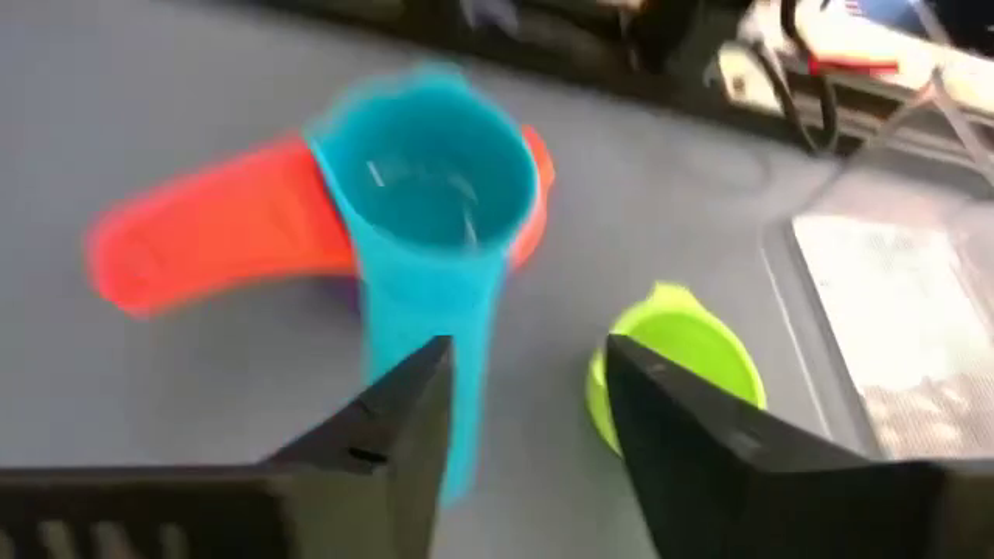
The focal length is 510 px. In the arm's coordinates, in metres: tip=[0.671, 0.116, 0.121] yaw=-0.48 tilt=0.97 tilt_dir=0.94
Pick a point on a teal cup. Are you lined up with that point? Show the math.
Teal cup: at (426, 168)
Going straight down, the gripper lands at: (468, 468)
Offset right in the picture ≈ -0.029 m
Offset up in the picture ≈ 0.094 m
Picture right, in the arm's axes = (cos(yaw), sin(yaw)) = (cos(-0.48), sin(-0.48)) = (0.887, -0.462)
Picture up, in the arm's axes = (-sin(yaw), cos(yaw)) = (0.462, 0.887)
Move = offset right × picture right + offset up × picture up = -0.029 × (0.887, -0.462) + 0.094 × (0.462, 0.887) = (0.018, 0.097) m
Goal = tip + move = (0.671, 0.116) + (0.018, 0.097) = (0.689, 0.213) m
Length of the move = √(0.018² + 0.097²) = 0.099 m
Lined up (within 0.02 m)? 0.099 ≥ 0.02, so no
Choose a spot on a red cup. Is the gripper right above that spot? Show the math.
Red cup: at (204, 230)
Going straight down, the gripper lands at: (468, 468)
Offset right in the picture ≈ -0.089 m
Offset up in the picture ≈ 0.046 m
Picture right, in the arm's axes = (cos(yaw), sin(yaw)) = (cos(-0.48), sin(-0.48)) = (0.887, -0.462)
Picture up, in the arm's axes = (-sin(yaw), cos(yaw)) = (0.462, 0.887)
Move = offset right × picture right + offset up × picture up = -0.089 × (0.887, -0.462) + 0.046 × (0.462, 0.887) = (-0.058, 0.082) m
Goal = tip + move = (0.671, 0.116) + (-0.058, 0.082) = (0.613, 0.198) m
Length of the move = √((-0.058)² + 0.082²) = 0.100 m
Lined up (within 0.02 m)? 0.100 ≥ 0.02, so no
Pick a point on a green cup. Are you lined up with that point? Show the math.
Green cup: at (685, 337)
Going straight down, the gripper lands at: (468, 468)
Offset right in the picture ≈ 0.084 m
Offset up in the picture ≈ 0.051 m
Picture right, in the arm's axes = (cos(yaw), sin(yaw)) = (cos(-0.48), sin(-0.48)) = (0.887, -0.462)
Picture up, in the arm's axes = (-sin(yaw), cos(yaw)) = (0.462, 0.887)
Move = offset right × picture right + offset up × picture up = 0.084 × (0.887, -0.462) + 0.051 × (0.462, 0.887) = (0.098, 0.006) m
Goal = tip + move = (0.671, 0.116) + (0.098, 0.006) = (0.769, 0.122) m
Length of the move = √(0.098² + 0.006²) = 0.098 m
Lined up (within 0.02 m)? 0.098 ≥ 0.02, so no
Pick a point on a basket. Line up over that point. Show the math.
Basket: at (892, 311)
Going straight down, the gripper lands at: (468, 468)
Offset right in the picture ≈ 0.229 m
Offset up in the picture ≈ 0.092 m
Picture right, in the arm's axes = (cos(yaw), sin(yaw)) = (cos(-0.48), sin(-0.48)) = (0.887, -0.462)
Picture up, in the arm's axes = (-sin(yaw), cos(yaw)) = (0.462, 0.887)
Move = offset right × picture right + offset up × picture up = 0.229 × (0.887, -0.462) + 0.092 × (0.462, 0.887) = (0.246, -0.024) m
Goal = tip + move = (0.671, 0.116) + (0.246, -0.024) = (0.917, 0.092) m
Length of the move = √(0.246² + (-0.024)²) = 0.247 m
Lined up before moving (within 0.02 m)? 0.247 ≥ 0.02, so no
